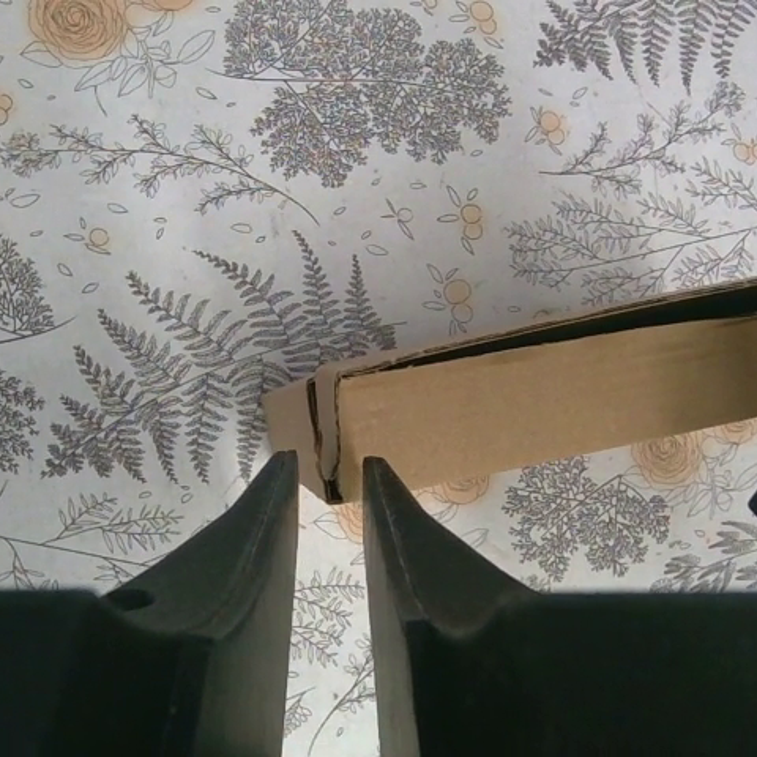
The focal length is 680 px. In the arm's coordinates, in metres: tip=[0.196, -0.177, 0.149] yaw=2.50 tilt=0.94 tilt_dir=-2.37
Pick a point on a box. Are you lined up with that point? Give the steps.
Box: at (686, 361)
Going straight down, the gripper lands at: (324, 467)
Offset right in the image ≈ 0.097 m
Offset up in the image ≈ 0.027 m
Image right, in the arm's axes = (cos(yaw), sin(yaw)) = (cos(2.50), sin(2.50)) = (-0.801, 0.598)
Image up, in the arm's axes = (-sin(yaw), cos(yaw)) = (-0.598, -0.801)
Move = offset right · image right + offset up · image up = 0.097 · (-0.801, 0.598) + 0.027 · (-0.598, -0.801) = (-0.094, 0.036) m
Target = tip + move = (0.196, -0.177) + (-0.094, 0.036) = (0.102, -0.141) m
Distance to move = √((-0.094)² + 0.036²) = 0.101 m
Lined up (within 0.02 m)? 0.101 ≥ 0.02, so no
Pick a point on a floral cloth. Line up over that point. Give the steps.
Floral cloth: at (54, 213)
Going straight down, the gripper lands at: (324, 467)
Offset right in the image ≈ -0.089 m
Offset up in the image ≈ 0.094 m
Image right, in the arm's axes = (cos(yaw), sin(yaw)) = (cos(2.50), sin(2.50)) = (-0.801, 0.598)
Image up, in the arm's axes = (-sin(yaw), cos(yaw)) = (-0.598, -0.801)
Move = offset right · image right + offset up · image up = -0.089 · (-0.801, 0.598) + 0.094 · (-0.598, -0.801) = (0.015, -0.129) m
Target = tip + move = (0.196, -0.177) + (0.015, -0.129) = (0.211, -0.306) m
Distance to move = √(0.015² + (-0.129)²) = 0.130 m
Lined up before moving (within 0.02 m)? 0.130 ≥ 0.02, so no
